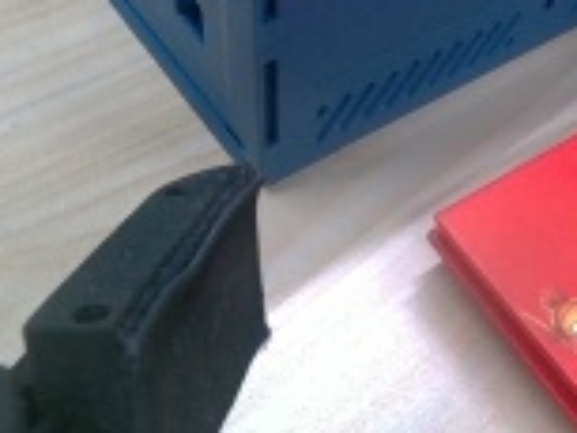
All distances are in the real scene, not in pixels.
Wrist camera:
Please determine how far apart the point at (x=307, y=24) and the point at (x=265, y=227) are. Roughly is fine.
About 5 centimeters.
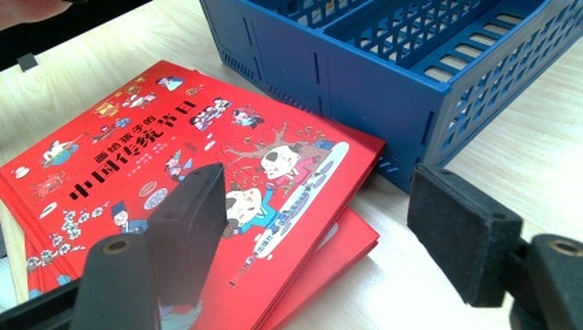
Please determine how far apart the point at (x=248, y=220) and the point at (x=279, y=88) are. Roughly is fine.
About 13 centimeters.
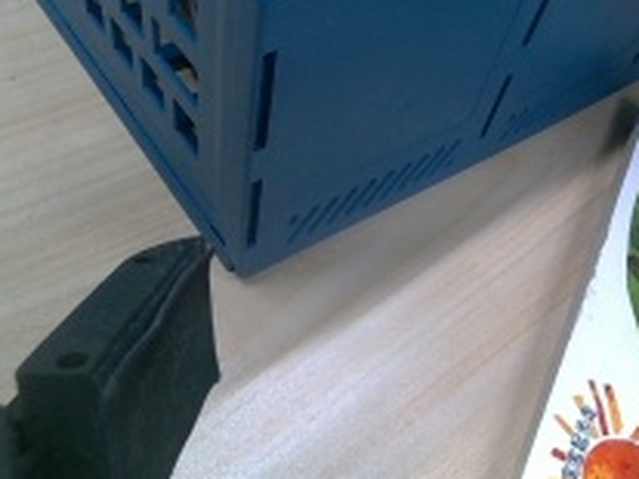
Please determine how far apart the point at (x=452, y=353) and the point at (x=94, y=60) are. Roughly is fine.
About 14 centimeters.
